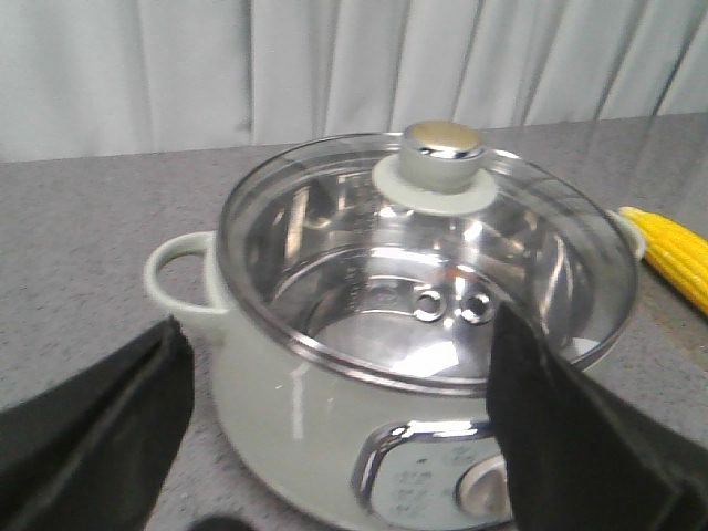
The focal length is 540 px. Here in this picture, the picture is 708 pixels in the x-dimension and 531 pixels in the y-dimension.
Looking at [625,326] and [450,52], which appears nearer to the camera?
[625,326]

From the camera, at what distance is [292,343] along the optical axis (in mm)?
239

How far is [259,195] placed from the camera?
0.341 metres

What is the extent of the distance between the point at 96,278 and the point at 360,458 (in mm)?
319

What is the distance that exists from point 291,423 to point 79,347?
22.3cm

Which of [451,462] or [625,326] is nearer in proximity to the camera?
[451,462]

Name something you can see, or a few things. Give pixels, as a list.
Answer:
- glass lid (426, 254)

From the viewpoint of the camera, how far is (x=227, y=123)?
664 millimetres

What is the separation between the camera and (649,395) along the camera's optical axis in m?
0.403

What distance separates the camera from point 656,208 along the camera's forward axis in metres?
0.636

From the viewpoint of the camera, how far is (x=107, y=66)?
0.587 m

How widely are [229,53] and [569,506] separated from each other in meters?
0.614

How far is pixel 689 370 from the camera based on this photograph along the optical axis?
42.6 centimetres

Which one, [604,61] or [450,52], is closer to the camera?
[450,52]

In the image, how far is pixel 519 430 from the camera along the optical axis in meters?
0.099

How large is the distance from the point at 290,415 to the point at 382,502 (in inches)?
2.27

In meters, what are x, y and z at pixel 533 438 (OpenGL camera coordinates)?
(0.031, -0.034, -0.094)

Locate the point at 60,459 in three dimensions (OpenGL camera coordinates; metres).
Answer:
(-0.037, -0.027, -0.068)
